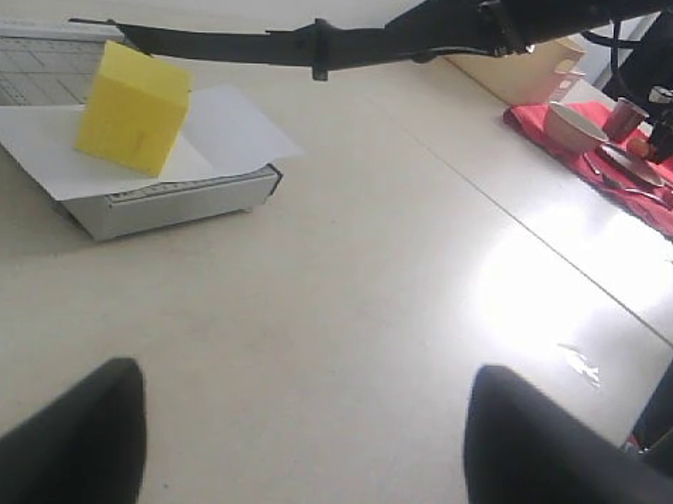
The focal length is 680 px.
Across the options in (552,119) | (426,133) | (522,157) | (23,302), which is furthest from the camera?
(552,119)

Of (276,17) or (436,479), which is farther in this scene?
(276,17)

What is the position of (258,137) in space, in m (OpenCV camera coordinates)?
(-0.068, -0.099, 0.587)

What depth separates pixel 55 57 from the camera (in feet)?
1.795

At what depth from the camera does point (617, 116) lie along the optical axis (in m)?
1.576

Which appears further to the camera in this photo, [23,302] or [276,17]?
[276,17]

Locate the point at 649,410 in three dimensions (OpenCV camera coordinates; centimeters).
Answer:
(29.3, 14.8, 65.6)

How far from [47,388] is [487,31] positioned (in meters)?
0.345

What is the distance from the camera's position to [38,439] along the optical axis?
0.084 m

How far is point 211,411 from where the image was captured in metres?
0.395

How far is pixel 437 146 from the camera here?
0.952m

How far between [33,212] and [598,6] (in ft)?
1.255

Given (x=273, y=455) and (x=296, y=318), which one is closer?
(x=273, y=455)

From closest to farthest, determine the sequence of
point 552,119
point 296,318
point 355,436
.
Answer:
point 355,436
point 296,318
point 552,119

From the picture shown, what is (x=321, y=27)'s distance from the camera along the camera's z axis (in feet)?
1.736

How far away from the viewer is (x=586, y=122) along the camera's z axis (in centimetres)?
130.4

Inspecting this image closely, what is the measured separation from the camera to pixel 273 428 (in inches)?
16.06

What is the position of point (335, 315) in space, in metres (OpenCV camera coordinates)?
(-0.001, 0.049, 0.527)

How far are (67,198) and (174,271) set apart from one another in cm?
9.1

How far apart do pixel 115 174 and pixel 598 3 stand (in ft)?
1.074

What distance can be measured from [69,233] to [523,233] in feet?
1.890

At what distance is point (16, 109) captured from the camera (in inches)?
18.16

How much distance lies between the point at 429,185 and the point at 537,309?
0.676ft
